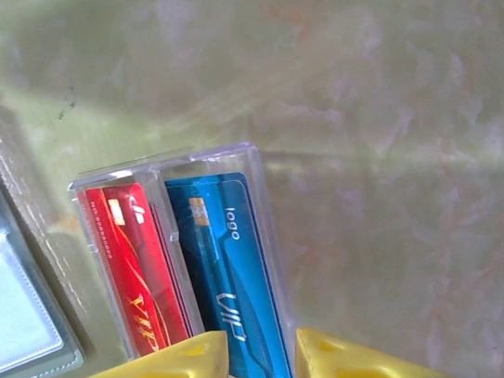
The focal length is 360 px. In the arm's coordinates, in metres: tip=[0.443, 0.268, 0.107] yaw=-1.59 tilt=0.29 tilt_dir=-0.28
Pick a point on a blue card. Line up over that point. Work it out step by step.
Blue card: pixel (222, 251)
Going straight down, the gripper lands at: (253, 294)
Error right in the picture ≈ -0.010 m
Error up in the picture ≈ 0.014 m
Picture right, in the arm's axes = (cos(yaw), sin(yaw)) = (cos(-1.59), sin(-1.59)) = (-0.019, -1.000)
Picture up, in the arm's axes = (-sin(yaw), cos(yaw)) = (1.000, -0.019)
Move = error right × picture right + error up × picture up = -0.010 × (-0.019, -1.000) + 0.014 × (1.000, -0.019) = (0.014, 0.010) m
Target = tip + move = (0.443, 0.268) + (0.014, 0.010) = (0.457, 0.278) m
Distance to move = √(0.014² + 0.010²) = 0.017 m
Already lined up (within 0.02 m)? 0.017 < 0.02, so yes
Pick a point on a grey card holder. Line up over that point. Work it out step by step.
Grey card holder: pixel (16, 343)
Going straight down, the gripper lands at: (253, 294)
Error right in the picture ≈ -0.114 m
Error up in the picture ≈ -0.040 m
Picture right, in the arm's axes = (cos(yaw), sin(yaw)) = (cos(-1.59), sin(-1.59)) = (-0.019, -1.000)
Picture up, in the arm's axes = (-sin(yaw), cos(yaw)) = (1.000, -0.019)
Move = error right × picture right + error up × picture up = -0.114 × (-0.019, -1.000) + (-0.040) × (1.000, -0.019) = (-0.038, 0.115) m
Target = tip + move = (0.443, 0.268) + (-0.038, 0.115) = (0.405, 0.383) m
Distance to move = √((-0.038)² + 0.115²) = 0.121 m
Already lined up (within 0.02 m)? 0.121 ≥ 0.02, so no
